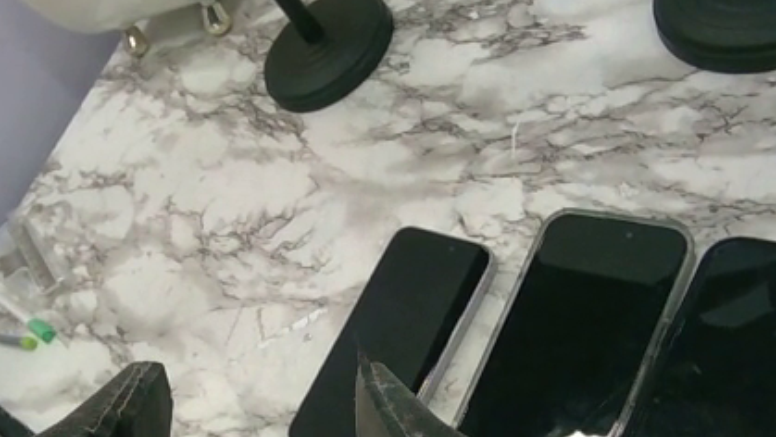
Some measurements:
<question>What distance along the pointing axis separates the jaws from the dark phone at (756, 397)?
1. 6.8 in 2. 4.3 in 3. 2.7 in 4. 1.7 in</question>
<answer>3</answer>
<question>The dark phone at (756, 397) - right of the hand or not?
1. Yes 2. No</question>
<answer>1</answer>
